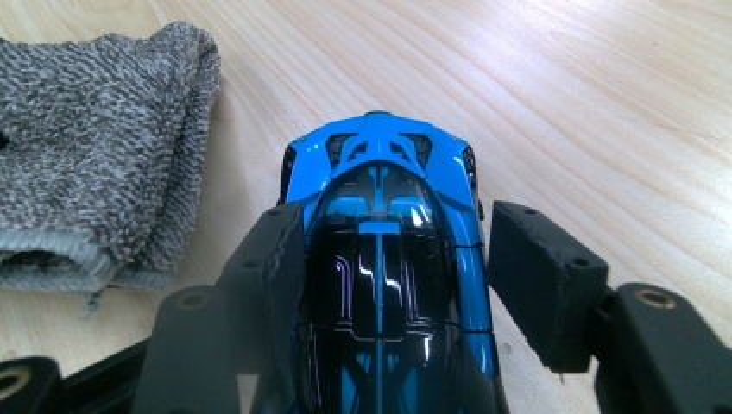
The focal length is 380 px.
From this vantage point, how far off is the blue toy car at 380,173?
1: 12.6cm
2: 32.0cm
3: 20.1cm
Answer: 1
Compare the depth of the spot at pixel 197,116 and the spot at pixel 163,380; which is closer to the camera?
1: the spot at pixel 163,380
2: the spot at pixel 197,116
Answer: 1
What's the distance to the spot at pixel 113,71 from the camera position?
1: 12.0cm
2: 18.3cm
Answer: 1
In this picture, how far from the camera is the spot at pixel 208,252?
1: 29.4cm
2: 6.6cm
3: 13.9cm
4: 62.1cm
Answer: 3
